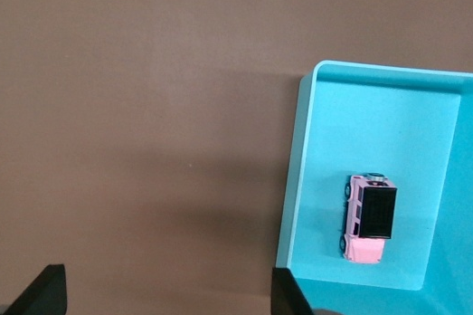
Q: Looking at a transparency of this image from the side where it reads correctly, is the pink jeep toy to the right or left?
a. left
b. right
A: b
Q: If only the left half of the picture were blacked out, would the turquoise bin near column 404, row 124 be mostly blacked out too?
a. no
b. yes
A: a
